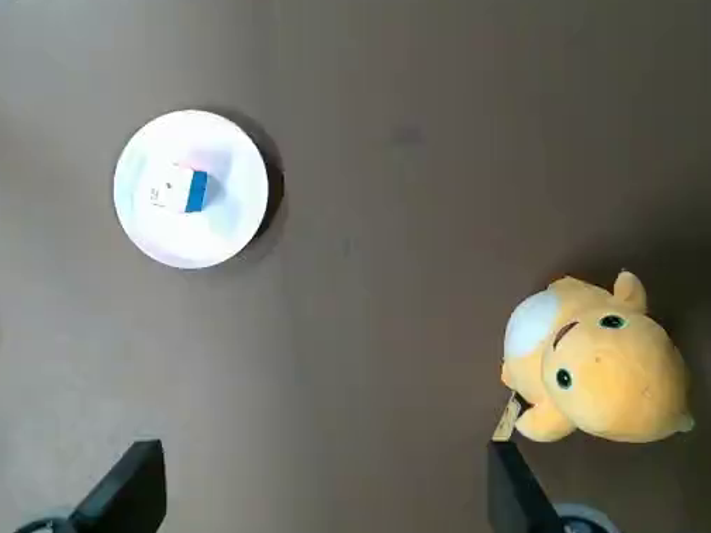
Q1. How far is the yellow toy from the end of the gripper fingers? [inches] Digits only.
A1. 13.1

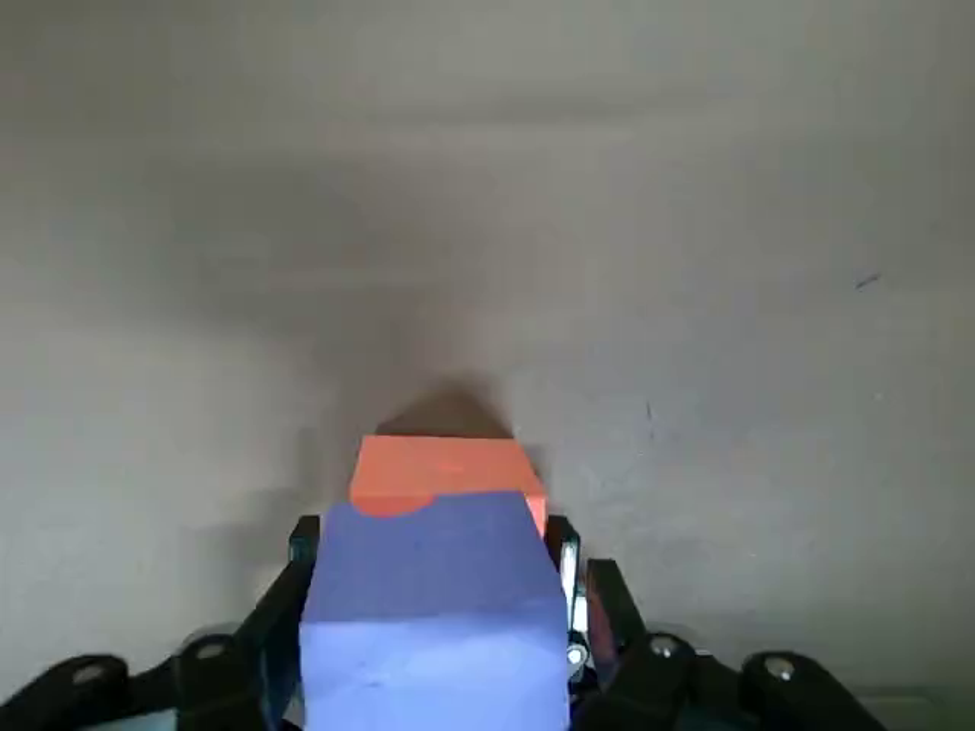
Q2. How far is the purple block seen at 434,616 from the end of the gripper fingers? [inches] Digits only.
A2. 1.5

